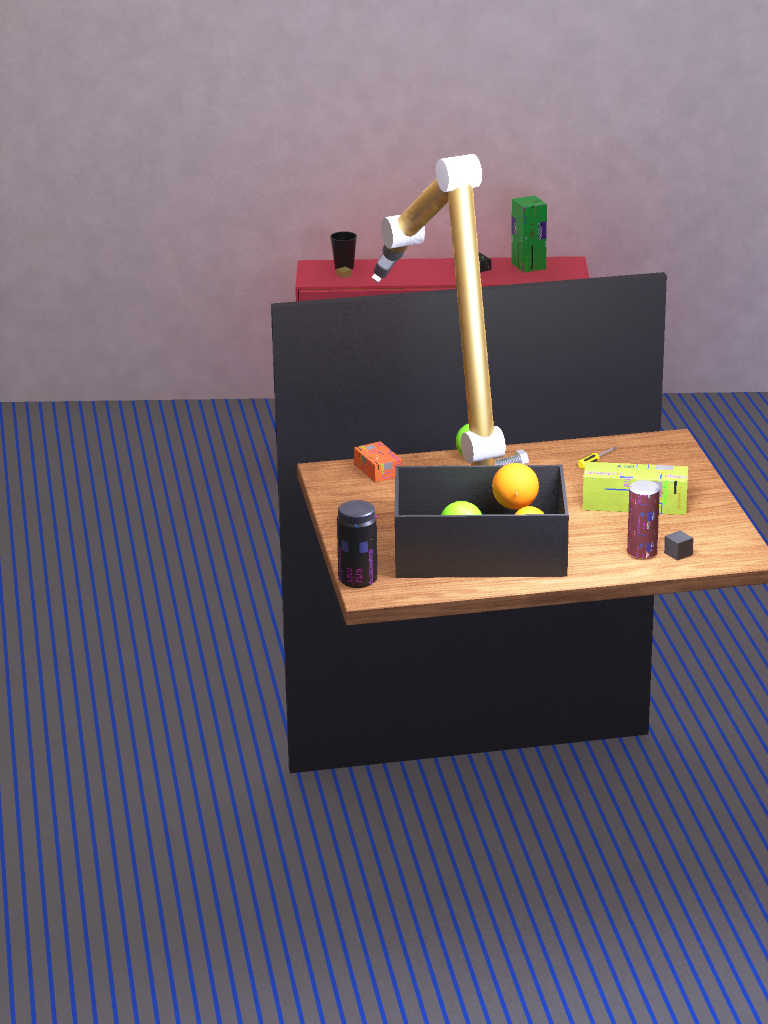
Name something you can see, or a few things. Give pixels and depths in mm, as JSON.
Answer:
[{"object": "can", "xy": [643, 519], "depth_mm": 4284}, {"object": "jar", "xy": [357, 544], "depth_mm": 4201}]

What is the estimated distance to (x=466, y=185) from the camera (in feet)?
14.16

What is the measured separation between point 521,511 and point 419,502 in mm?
213

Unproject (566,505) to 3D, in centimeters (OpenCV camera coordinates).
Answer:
(31.7, -1.1, 425.2)

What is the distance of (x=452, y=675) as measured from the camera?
522.7 centimetres

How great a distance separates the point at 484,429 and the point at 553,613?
870 mm

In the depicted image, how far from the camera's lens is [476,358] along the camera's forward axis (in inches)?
173.06

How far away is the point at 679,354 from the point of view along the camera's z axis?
22.799 ft

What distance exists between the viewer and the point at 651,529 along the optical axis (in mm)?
4296

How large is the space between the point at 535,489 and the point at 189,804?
126.8 cm

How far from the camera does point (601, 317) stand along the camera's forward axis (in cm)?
491.0

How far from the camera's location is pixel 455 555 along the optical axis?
13.962 feet

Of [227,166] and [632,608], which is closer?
[632,608]

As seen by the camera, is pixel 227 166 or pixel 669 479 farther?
pixel 227 166

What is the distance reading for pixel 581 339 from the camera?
492.5 centimetres

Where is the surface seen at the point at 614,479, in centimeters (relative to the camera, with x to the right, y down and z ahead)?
(42.0, -5.9, 446.1)

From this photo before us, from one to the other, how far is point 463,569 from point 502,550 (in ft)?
0.25

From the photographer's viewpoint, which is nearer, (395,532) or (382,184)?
(395,532)
